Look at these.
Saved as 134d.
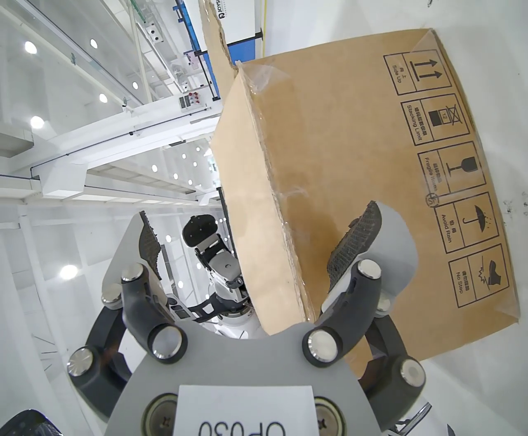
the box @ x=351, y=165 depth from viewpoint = 0.14 m
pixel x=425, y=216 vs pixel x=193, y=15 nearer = pixel x=425, y=216
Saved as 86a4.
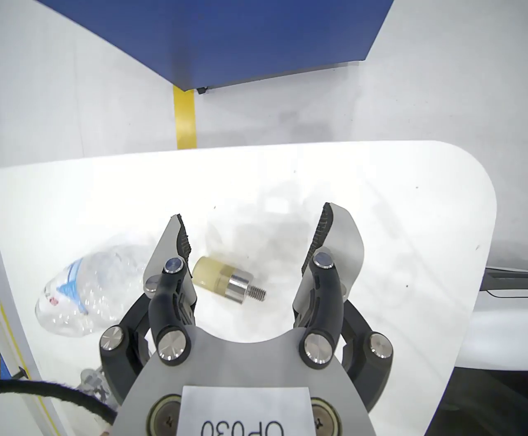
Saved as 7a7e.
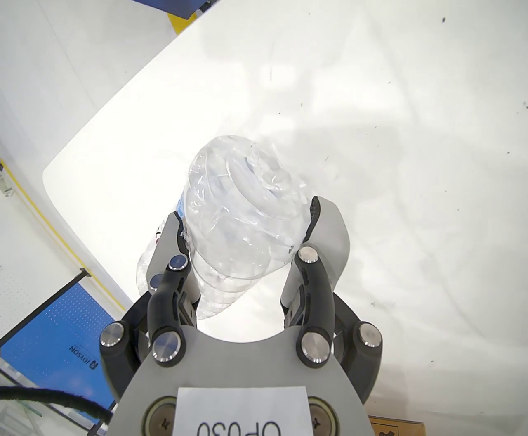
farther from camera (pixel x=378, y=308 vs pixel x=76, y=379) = pixel x=76, y=379
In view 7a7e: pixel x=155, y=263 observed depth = 0.09 m
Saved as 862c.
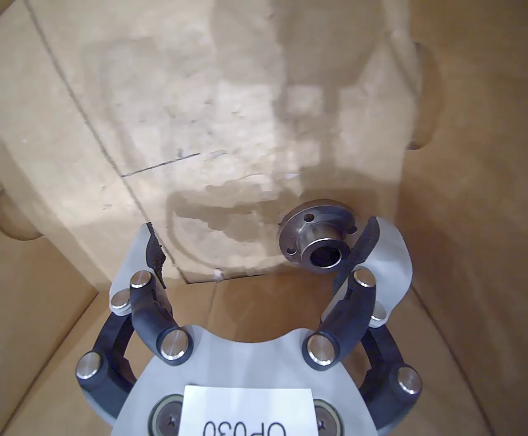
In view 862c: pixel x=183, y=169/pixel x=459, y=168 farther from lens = pixel x=183, y=169
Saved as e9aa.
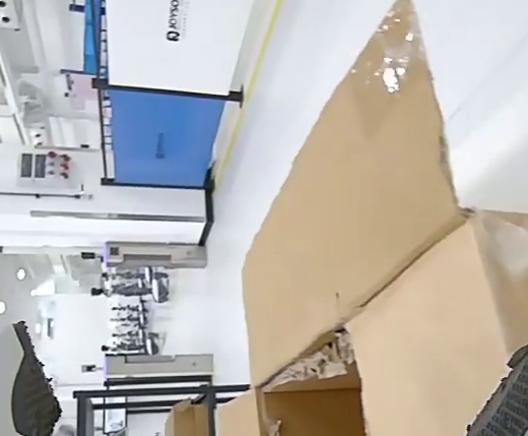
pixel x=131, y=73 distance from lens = 3.78 m
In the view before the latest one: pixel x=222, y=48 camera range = 0.09 m
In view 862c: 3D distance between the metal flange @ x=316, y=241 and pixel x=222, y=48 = 0.11 m
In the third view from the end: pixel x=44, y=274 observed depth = 1.93 m
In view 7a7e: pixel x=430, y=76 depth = 0.07 m
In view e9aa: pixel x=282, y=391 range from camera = 0.41 m
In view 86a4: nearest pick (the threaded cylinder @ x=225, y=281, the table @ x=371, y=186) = the table
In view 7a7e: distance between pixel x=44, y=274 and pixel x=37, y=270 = 0.08 m
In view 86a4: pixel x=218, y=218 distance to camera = 0.16 m
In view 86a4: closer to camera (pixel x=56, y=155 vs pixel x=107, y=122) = pixel x=107, y=122
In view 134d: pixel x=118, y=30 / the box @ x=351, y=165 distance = 5.75 m
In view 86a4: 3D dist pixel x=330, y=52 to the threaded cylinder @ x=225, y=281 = 0.64 m
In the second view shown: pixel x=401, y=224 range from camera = 0.12 m
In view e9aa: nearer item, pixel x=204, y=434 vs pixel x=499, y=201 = pixel x=499, y=201
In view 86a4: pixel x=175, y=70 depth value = 0.57 m
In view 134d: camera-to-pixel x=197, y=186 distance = 6.55 m
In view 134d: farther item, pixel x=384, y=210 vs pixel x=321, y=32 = pixel x=321, y=32
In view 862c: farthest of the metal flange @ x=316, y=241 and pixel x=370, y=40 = the metal flange @ x=316, y=241
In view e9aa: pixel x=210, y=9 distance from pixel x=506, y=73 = 2.53 m
